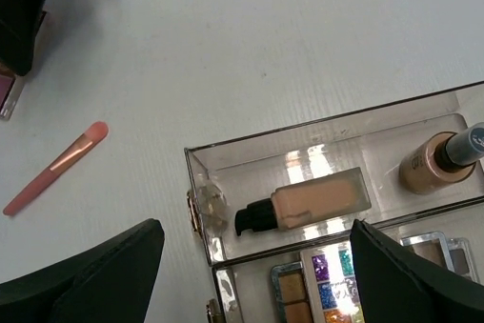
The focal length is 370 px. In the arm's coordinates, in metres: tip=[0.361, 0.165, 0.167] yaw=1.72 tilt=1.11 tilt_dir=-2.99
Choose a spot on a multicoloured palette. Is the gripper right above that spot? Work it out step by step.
Multicoloured palette: pixel (327, 264)
Where the gripper would land: (262, 246)
Gap right in the image ≈ 0.044 m
Gap up in the image ≈ -0.011 m
Image right, in the arm's axes = (cos(yaw), sin(yaw)) = (cos(1.72), sin(1.72)) = (-0.149, 0.989)
Image up, in the arm's axes = (-sin(yaw), cos(yaw)) = (-0.989, -0.149)
Move = gap right × image right + gap up × image up = 0.044 × (-0.149, 0.989) + (-0.011) × (-0.989, -0.149) = (0.004, 0.045) m
New position = tip + move = (0.361, 0.165) + (0.004, 0.045) = (0.365, 0.210) m
Distance to move = √(0.004² + 0.045²) = 0.045 m
Lined up (within 0.02 m)? 0.045 ≥ 0.02, so no
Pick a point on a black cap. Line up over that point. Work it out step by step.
Black cap: pixel (257, 216)
Where the gripper would land: (262, 246)
Gap right in the image ≈ -0.006 m
Gap up in the image ≈ 0.023 m
Image right, in the arm's axes = (cos(yaw), sin(yaw)) = (cos(1.72), sin(1.72)) = (-0.149, 0.989)
Image up, in the arm's axes = (-sin(yaw), cos(yaw)) = (-0.989, -0.149)
Move = gap right × image right + gap up × image up = -0.006 × (-0.149, 0.989) + 0.023 × (-0.989, -0.149) = (-0.022, -0.009) m
New position = tip + move = (0.361, 0.165) + (-0.022, -0.009) = (0.339, 0.156) m
Distance to move = √((-0.022)² + (-0.009)²) = 0.024 m
Lined up to begin with (within 0.02 m)? 0.024 ≥ 0.02, so no
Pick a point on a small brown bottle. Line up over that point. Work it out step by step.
Small brown bottle: pixel (446, 159)
Where the gripper would land: (262, 246)
Gap right in the image ≈ 0.119 m
Gap up in the image ≈ 0.056 m
Image right, in the arm's axes = (cos(yaw), sin(yaw)) = (cos(1.72), sin(1.72)) = (-0.149, 0.989)
Image up, in the arm's axes = (-sin(yaw), cos(yaw)) = (-0.989, -0.149)
Move = gap right × image right + gap up × image up = 0.119 × (-0.149, 0.989) + 0.056 × (-0.989, -0.149) = (-0.073, 0.109) m
New position = tip + move = (0.361, 0.165) + (-0.073, 0.109) = (0.288, 0.274) m
Distance to move = √((-0.073)² + 0.109²) = 0.131 m
Lined up to begin with (within 0.02 m)? 0.131 ≥ 0.02, so no
